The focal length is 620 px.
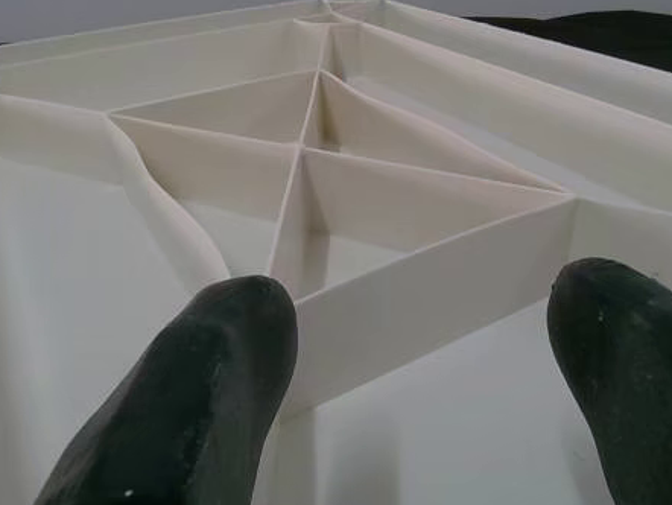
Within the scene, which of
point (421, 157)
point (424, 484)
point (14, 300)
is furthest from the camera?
point (421, 157)

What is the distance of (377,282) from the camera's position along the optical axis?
0.14 m

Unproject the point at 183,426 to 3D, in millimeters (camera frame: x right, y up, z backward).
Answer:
(-15, -17, -61)

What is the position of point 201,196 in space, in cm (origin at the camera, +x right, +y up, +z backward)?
(-4.7, 1.9, -21.9)

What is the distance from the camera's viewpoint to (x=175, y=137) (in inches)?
8.39

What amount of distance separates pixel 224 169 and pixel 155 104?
5.0cm

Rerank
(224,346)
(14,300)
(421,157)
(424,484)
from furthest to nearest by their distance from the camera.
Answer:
1. (421,157)
2. (14,300)
3. (424,484)
4. (224,346)

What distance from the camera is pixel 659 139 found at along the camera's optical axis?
0.712 ft

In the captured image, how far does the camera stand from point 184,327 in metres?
0.07

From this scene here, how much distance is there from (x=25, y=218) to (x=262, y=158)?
3.37 inches

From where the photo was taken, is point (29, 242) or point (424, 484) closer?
point (424, 484)

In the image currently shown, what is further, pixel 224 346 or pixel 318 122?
pixel 318 122

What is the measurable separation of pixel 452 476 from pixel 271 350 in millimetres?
55

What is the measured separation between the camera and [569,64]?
289mm

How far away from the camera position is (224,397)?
67mm

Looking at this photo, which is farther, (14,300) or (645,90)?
(645,90)

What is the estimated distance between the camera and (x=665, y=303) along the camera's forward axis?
7.4cm

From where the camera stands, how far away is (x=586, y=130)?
9.42 inches

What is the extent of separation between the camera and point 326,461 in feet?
0.42

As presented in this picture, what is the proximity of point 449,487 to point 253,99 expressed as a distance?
191 mm

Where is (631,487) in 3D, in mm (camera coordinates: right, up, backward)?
(36, -28, -72)

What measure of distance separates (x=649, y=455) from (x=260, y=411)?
1.91 inches

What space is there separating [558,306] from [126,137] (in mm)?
165
